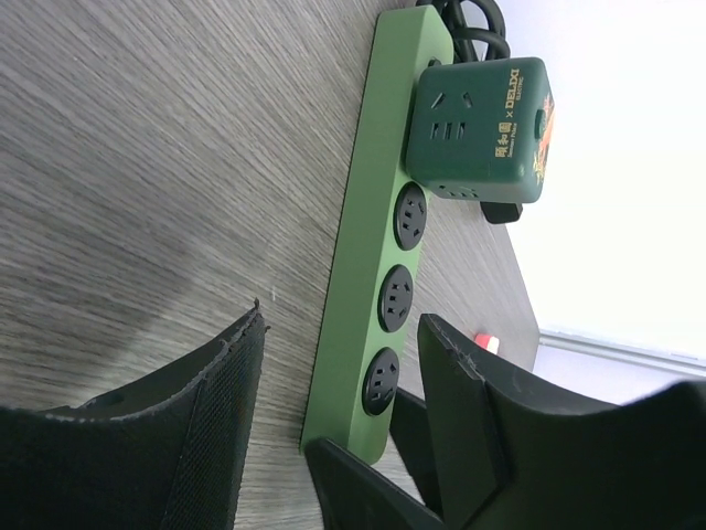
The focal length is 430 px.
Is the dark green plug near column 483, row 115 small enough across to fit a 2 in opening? no
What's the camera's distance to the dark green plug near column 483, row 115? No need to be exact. 20 cm
